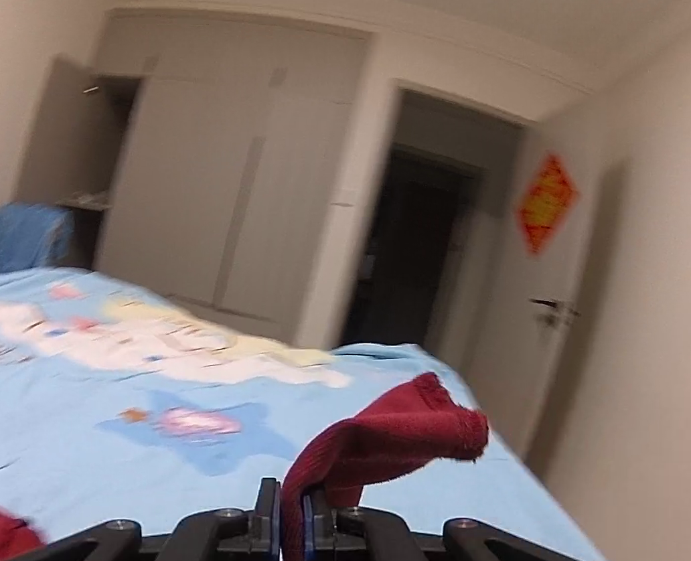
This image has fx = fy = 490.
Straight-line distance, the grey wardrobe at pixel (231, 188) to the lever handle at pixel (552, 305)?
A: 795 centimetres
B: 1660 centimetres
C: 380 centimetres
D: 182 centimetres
D
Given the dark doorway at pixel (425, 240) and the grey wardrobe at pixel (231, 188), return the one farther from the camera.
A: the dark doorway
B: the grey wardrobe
A
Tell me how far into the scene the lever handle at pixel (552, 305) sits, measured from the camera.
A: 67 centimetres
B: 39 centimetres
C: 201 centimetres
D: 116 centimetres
C
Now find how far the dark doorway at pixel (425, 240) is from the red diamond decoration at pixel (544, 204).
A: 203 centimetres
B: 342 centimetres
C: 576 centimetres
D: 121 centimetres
A
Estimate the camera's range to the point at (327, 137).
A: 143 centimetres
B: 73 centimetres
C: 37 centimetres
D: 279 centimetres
D
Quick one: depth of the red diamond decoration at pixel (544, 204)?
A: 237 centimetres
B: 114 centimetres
A
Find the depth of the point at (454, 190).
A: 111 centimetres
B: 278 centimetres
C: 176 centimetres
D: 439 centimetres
D
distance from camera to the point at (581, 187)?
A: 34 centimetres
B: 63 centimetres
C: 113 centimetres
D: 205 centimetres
D
